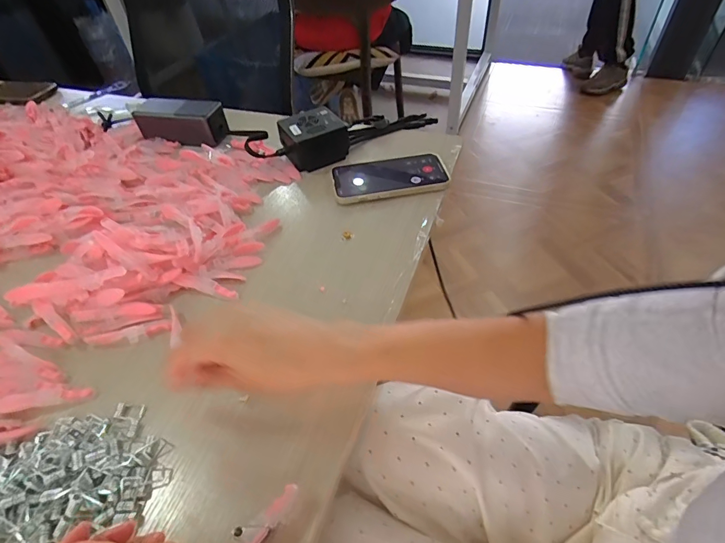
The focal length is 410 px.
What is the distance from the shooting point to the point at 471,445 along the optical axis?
36.8cm

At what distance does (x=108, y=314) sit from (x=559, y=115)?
2.18 m

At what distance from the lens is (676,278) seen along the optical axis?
4.395ft

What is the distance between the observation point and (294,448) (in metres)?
0.32

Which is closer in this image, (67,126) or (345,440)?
(345,440)

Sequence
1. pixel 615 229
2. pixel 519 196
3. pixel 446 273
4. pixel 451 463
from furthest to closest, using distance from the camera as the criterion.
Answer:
pixel 519 196 → pixel 615 229 → pixel 446 273 → pixel 451 463

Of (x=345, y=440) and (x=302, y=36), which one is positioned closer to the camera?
(x=345, y=440)

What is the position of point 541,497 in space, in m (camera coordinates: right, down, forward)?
(0.166, 0.209, 0.381)

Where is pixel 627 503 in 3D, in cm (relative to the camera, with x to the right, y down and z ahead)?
(23.7, 20.8, 36.8)

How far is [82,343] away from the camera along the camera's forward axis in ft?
1.28

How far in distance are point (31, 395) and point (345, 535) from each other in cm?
28.8

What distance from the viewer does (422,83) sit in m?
2.19

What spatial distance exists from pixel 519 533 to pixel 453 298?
0.94 metres

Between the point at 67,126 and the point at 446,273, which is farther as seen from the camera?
the point at 446,273

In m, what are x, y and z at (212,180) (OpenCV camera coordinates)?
(-0.198, -0.119, 0.542)

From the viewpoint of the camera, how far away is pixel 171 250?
44.3cm

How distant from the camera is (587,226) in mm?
1490

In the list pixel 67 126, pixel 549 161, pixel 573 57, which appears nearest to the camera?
pixel 67 126

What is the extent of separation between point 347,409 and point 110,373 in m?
0.22

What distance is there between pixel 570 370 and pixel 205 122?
21.98 inches

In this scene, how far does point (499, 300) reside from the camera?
51.52 inches

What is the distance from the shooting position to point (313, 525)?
28.7 centimetres

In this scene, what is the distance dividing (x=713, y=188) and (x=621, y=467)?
1.75 metres
